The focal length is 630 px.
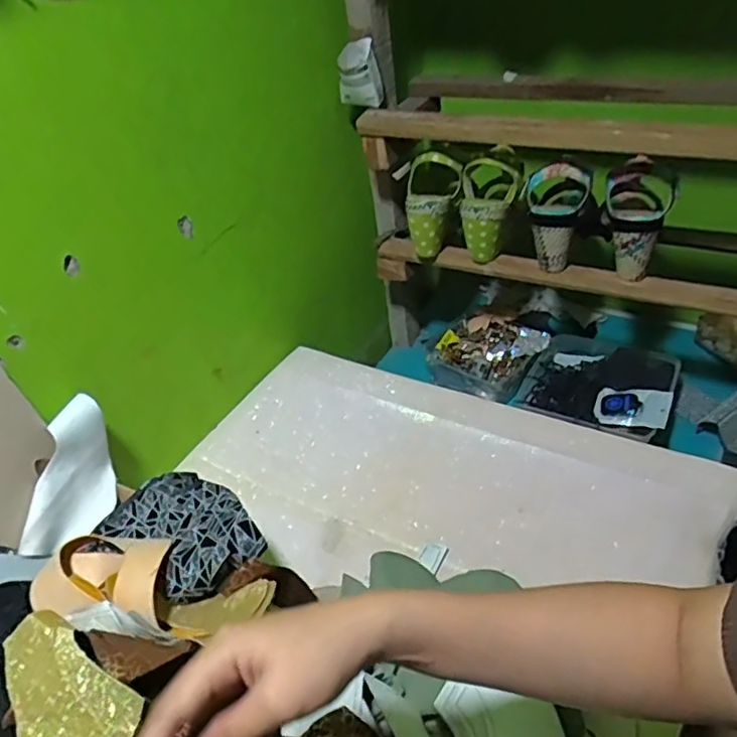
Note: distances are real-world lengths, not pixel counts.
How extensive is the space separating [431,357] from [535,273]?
0.814 feet

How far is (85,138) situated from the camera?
597 mm

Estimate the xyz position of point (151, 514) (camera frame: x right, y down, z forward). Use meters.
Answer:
(-0.199, 0.134, 0.576)

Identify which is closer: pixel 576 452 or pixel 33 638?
pixel 33 638

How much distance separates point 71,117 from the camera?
58.0 cm

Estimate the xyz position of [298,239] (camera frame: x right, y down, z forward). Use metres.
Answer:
(-0.104, -0.192, 0.931)

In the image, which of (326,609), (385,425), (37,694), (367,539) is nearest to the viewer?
(326,609)

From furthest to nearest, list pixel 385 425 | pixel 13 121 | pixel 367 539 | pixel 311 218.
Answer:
pixel 311 218 > pixel 385 425 > pixel 367 539 > pixel 13 121

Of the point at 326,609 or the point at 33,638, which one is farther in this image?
the point at 33,638

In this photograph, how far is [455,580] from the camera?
2.064ft

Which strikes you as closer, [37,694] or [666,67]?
[37,694]

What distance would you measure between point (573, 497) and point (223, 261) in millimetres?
503

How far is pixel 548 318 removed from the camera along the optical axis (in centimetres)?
114.5

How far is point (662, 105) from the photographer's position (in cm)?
76.1

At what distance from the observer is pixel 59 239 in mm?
594

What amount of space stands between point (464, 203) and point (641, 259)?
0.23 meters

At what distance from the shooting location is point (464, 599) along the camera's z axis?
0.35 m

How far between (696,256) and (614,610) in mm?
694

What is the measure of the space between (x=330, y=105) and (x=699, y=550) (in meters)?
0.71

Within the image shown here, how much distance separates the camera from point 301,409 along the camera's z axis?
861 mm

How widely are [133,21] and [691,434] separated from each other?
2.849 ft

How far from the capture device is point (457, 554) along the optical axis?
0.67 meters

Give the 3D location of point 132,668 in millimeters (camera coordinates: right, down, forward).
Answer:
(-160, 203, 426)
